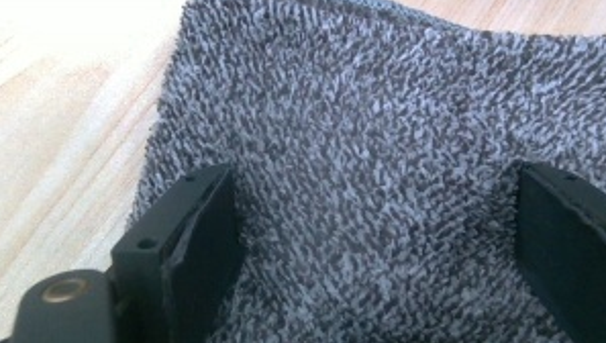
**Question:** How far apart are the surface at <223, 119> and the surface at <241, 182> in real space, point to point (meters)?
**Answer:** 0.014 meters.

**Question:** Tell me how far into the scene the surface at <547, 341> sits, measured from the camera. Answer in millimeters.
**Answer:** 80 millimeters.

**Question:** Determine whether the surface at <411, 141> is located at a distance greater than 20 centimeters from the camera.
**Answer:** Nope.

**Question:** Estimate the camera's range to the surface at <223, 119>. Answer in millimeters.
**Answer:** 94 millimeters.

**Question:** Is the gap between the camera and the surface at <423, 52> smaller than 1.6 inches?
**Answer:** Nope.

